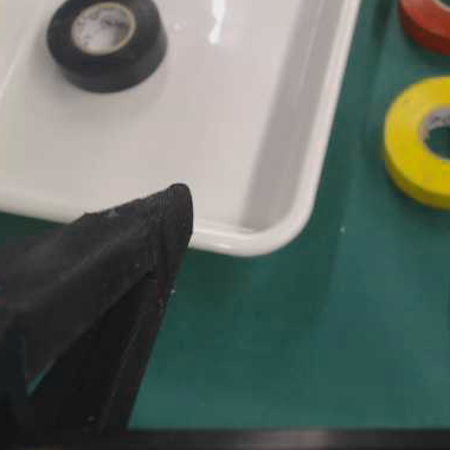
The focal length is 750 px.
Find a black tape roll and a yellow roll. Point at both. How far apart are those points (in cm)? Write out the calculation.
Black tape roll: pixel (105, 36), depth ≈ 45.4 cm
Yellow roll: pixel (448, 101), depth ≈ 42.0 cm
Difference across the image ≈ 20.5 cm
Depth difference = 45.4 - 42.0 = 3.4 cm
Straight-line distance = √(difference across the image² + depth difference²) = √(20.5² + 3.4²) = 20.8 cm
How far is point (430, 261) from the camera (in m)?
0.397
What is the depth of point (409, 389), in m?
0.367
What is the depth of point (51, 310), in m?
0.100
